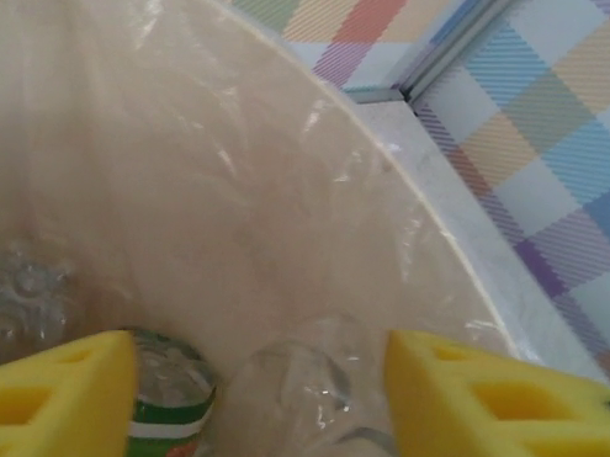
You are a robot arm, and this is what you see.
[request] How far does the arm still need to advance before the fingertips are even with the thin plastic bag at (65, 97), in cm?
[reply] 9.5 cm
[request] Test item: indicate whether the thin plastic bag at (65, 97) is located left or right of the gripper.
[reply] Left
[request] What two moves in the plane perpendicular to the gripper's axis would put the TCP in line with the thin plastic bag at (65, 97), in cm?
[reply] Left: 6.6 cm / up: 2.2 cm
